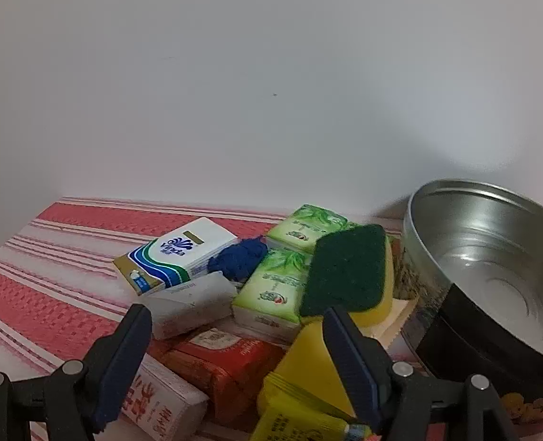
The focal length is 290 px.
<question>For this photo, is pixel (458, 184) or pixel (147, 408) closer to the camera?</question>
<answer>pixel (147, 408)</answer>
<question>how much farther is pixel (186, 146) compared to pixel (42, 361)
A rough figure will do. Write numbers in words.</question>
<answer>seven inches</answer>
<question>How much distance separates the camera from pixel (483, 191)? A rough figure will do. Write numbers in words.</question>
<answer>ten inches</answer>
